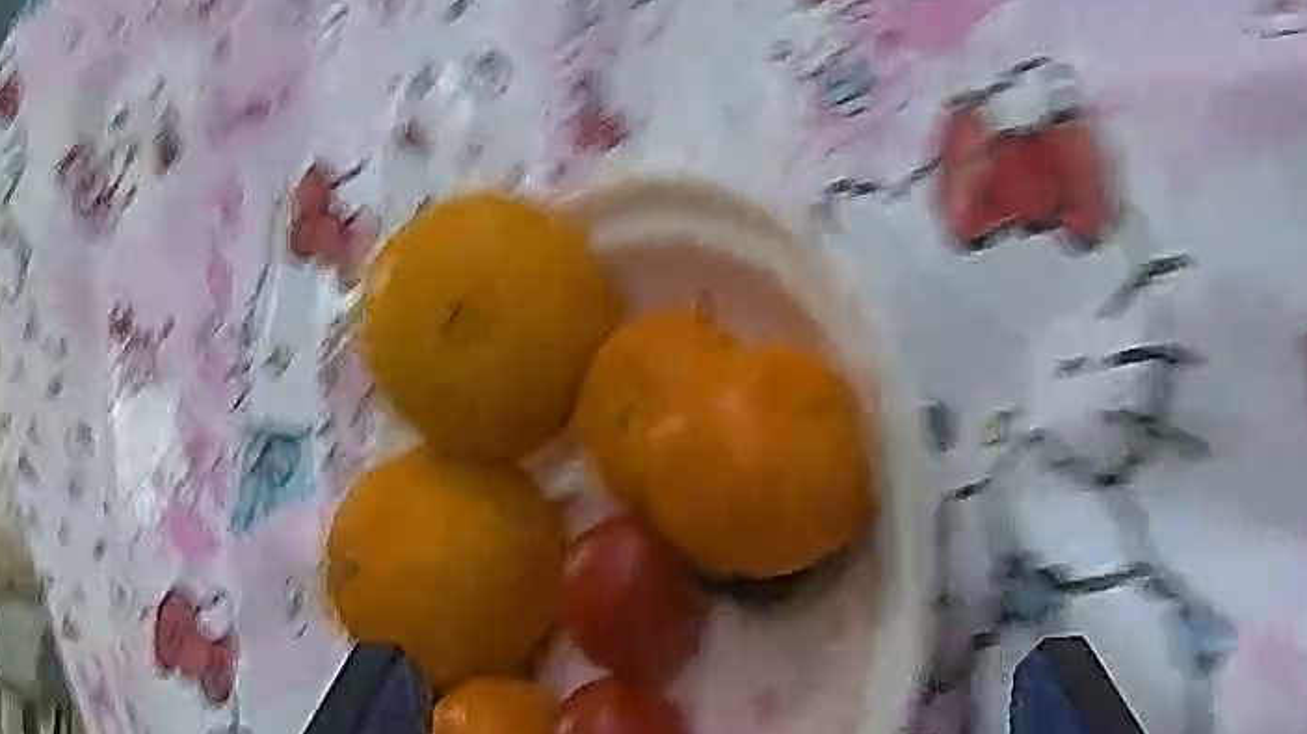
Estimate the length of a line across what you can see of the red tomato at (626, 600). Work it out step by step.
Physical size ~ 3.6 cm
Edges: (570, 544), (687, 661)
Size in pixels = sqrt((687 - 570)**2 + (661 - 544)**2) = 165 px
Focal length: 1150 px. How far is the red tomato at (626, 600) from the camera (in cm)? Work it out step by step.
Distance from the camera = focal length * physical size / size in pixels = 1150 * 3.6 / 165 = 25.1 cm
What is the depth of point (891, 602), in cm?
19.4
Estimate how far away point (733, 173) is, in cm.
24.4
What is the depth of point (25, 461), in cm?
49.6
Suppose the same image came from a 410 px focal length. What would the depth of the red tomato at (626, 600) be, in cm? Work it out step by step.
Distance from the camera = focal length * physical size / size in pixels = 410 * 3.6 / 165 = 8.9 cm
